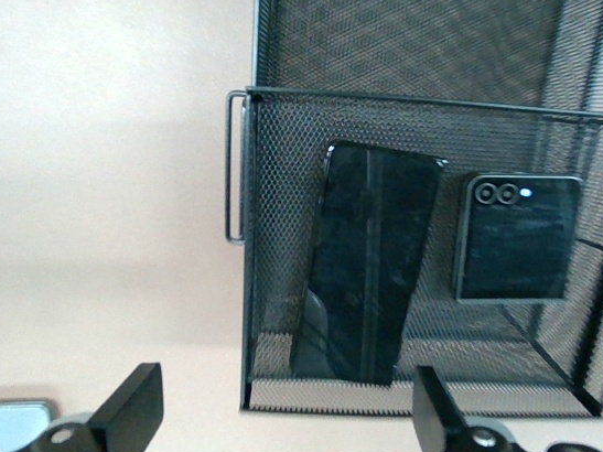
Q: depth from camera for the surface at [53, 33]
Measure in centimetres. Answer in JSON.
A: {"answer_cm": 35.5}
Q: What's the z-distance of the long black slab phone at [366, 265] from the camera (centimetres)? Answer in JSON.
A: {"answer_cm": 26.0}
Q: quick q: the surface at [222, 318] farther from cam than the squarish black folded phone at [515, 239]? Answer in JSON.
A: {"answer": true}
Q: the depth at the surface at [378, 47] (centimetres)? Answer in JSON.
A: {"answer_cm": 35.7}
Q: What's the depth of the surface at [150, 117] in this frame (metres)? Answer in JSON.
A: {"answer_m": 0.373}
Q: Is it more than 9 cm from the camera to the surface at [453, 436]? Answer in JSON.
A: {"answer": true}
